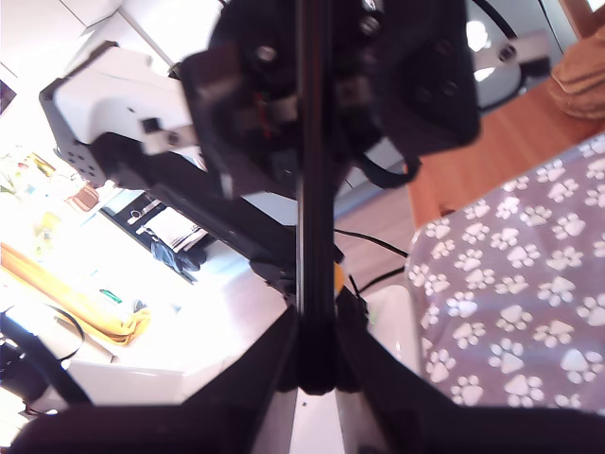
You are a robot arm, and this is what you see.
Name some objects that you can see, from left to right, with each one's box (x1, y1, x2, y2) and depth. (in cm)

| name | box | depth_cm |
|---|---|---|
| yellow cloth | [0, 243, 151, 345] | 272.8 |
| paw print blanket | [407, 134, 605, 414] | 44.8 |
| wooden cabinet | [408, 80, 605, 227] | 61.5 |
| brown bag | [546, 27, 605, 119] | 57.0 |

